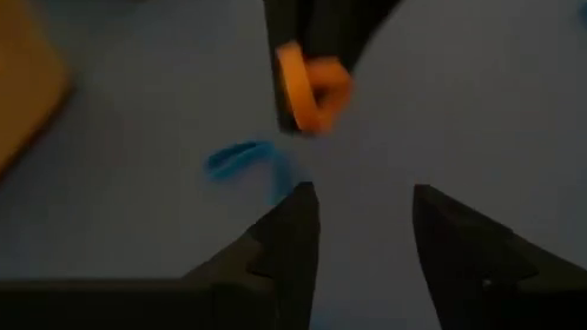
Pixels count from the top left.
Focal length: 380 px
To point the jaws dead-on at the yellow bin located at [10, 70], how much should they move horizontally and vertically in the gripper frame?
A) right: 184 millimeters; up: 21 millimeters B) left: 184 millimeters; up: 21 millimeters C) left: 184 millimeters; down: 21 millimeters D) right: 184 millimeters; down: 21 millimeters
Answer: B
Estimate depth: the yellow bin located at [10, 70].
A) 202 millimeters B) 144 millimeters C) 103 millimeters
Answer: A
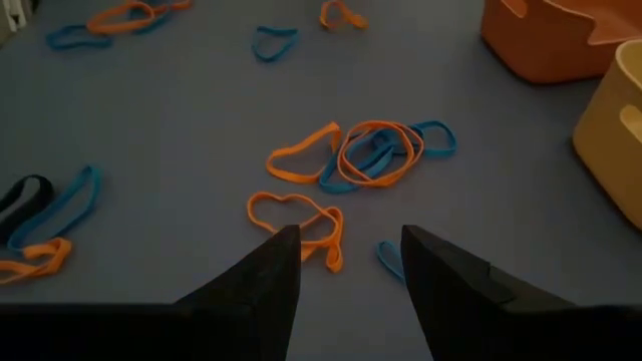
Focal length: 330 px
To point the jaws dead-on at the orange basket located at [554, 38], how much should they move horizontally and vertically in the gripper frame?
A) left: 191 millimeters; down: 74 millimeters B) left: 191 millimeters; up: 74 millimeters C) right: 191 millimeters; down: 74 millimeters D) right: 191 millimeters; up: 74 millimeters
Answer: D
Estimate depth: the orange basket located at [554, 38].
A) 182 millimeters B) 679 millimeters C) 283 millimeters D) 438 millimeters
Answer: C
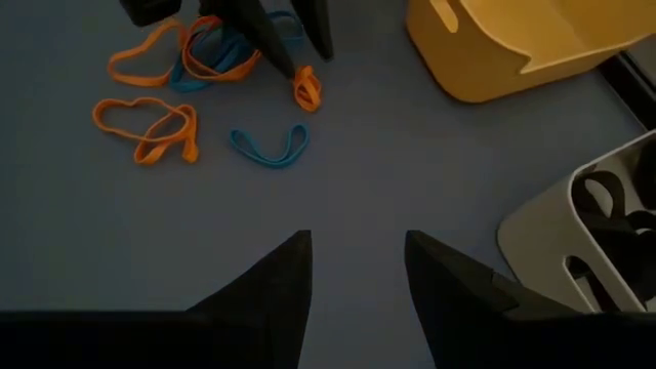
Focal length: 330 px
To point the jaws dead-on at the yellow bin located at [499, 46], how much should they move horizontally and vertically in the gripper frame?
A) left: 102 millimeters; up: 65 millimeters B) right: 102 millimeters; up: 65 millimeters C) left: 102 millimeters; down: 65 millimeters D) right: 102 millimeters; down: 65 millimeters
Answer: B
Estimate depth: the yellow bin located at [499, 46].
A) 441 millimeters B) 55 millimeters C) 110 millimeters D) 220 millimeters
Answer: D
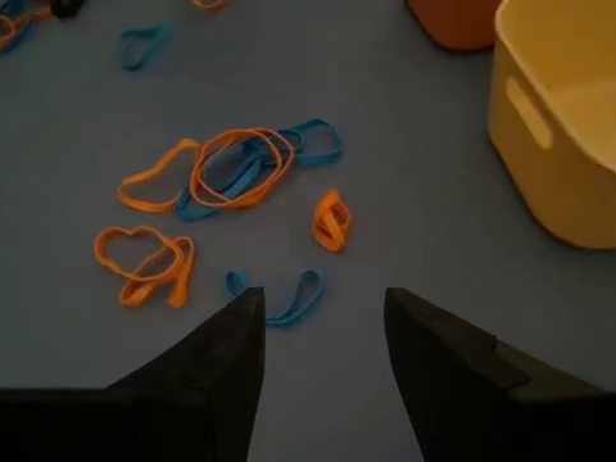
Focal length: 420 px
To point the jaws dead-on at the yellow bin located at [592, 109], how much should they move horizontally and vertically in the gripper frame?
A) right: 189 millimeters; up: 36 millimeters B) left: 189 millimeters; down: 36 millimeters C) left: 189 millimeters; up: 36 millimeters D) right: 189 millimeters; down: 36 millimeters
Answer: A
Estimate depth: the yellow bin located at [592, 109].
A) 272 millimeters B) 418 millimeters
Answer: A
